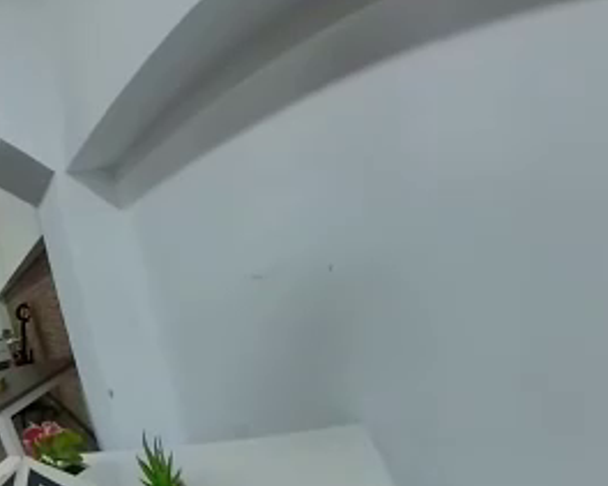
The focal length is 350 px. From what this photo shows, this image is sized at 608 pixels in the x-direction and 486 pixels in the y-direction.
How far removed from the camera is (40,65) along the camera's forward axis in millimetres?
965

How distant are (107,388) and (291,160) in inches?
35.23

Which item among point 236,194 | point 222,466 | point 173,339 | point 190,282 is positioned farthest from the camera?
point 173,339

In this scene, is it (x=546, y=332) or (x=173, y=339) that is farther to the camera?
(x=173, y=339)

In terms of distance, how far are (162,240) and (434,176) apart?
2.344ft

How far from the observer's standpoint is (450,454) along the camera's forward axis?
1.546 feet

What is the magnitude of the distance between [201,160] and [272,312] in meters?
0.373

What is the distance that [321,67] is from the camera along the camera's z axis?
0.570m

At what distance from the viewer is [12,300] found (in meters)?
3.259

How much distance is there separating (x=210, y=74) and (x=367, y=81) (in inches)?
13.60

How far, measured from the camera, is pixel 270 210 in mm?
669

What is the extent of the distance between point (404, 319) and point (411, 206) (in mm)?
162

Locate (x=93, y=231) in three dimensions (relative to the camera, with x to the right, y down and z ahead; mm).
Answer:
(-652, -68, 998)

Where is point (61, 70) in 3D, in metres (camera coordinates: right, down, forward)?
(-0.670, -0.563, 0.893)

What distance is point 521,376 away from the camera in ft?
1.368

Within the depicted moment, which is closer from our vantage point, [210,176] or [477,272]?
[477,272]

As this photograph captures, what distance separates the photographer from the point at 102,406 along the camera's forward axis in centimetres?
98.8

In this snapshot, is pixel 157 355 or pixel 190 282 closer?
pixel 190 282

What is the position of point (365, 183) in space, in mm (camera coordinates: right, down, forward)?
(91, -90, 548)

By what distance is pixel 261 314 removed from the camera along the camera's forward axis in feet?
2.331

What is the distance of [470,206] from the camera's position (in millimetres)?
458

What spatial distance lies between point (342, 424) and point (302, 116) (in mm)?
545

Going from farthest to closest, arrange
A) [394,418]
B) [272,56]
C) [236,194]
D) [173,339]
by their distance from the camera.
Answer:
[173,339]
[236,194]
[272,56]
[394,418]
